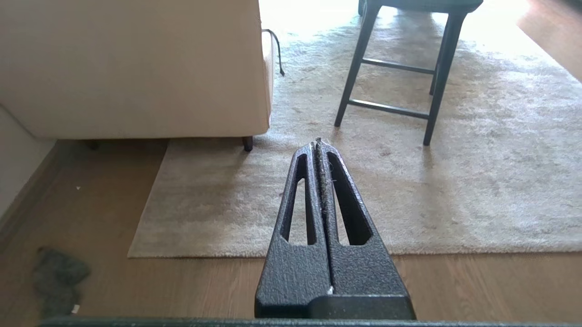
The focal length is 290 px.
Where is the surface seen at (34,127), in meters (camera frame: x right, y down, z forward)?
(-0.876, -0.131, 0.993)

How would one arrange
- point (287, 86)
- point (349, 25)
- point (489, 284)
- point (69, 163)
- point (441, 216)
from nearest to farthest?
point (489, 284) → point (441, 216) → point (69, 163) → point (287, 86) → point (349, 25)

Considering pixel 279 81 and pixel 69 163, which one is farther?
pixel 279 81

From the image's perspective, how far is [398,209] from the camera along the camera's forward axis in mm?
989

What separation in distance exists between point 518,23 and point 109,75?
7.692ft

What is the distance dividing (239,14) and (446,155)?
0.912 meters

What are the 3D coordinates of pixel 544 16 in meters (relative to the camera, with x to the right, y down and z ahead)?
(1.687, -0.999, 1.941)

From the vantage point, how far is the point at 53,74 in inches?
32.89

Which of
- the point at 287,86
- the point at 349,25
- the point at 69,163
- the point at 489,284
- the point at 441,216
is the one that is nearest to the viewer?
the point at 489,284

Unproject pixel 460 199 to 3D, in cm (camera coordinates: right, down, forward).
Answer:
(58.4, 11.7, 101.1)

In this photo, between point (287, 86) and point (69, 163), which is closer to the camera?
point (69, 163)

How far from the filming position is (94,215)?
100.2cm

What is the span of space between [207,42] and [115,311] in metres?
0.764

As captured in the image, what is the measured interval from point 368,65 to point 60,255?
1.551 meters

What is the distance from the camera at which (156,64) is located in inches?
32.21

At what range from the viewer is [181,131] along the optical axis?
3.327ft

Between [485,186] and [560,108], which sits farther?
[560,108]

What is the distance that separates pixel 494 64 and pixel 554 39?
55.4cm

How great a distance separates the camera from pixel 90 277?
869 mm

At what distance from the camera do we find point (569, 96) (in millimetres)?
1383

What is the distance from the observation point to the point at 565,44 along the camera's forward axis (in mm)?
1702

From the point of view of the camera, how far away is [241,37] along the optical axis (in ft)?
2.516

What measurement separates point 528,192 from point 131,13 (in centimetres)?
135.7
